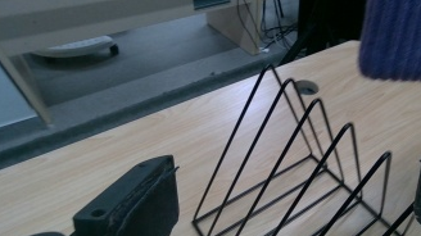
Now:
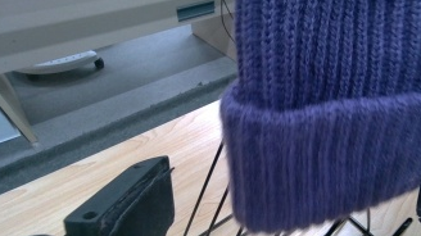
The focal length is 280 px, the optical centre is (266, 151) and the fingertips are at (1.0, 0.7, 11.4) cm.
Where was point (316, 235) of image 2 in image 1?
[327, 217]
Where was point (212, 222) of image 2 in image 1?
[225, 199]
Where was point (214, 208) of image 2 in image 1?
[228, 185]
